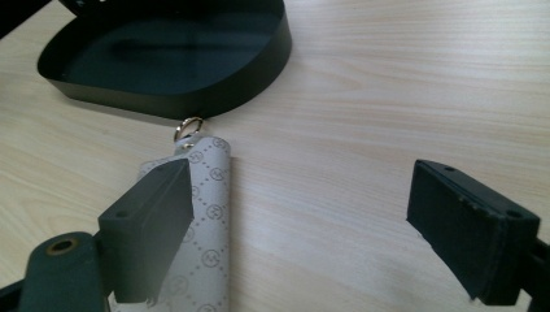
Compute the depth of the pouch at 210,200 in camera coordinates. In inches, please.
6.1 in
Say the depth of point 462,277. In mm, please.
72 mm
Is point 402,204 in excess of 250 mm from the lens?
Nope
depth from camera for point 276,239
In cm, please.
15.9 cm
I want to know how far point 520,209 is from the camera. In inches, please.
2.4 in
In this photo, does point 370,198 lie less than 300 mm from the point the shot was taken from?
Yep
